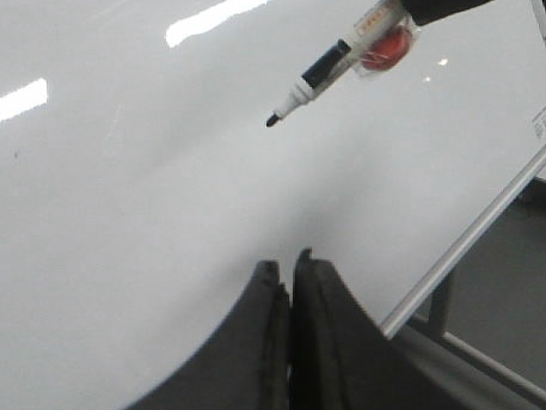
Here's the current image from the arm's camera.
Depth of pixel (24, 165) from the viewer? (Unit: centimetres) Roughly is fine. Around 35 cm
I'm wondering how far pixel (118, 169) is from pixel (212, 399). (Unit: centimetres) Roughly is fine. Around 32 cm
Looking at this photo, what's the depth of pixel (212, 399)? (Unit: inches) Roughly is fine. Around 3 in
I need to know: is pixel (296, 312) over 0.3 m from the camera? No
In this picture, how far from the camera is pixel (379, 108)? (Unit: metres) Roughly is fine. Around 0.52 m
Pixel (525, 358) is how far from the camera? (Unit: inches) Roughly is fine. Around 50 in
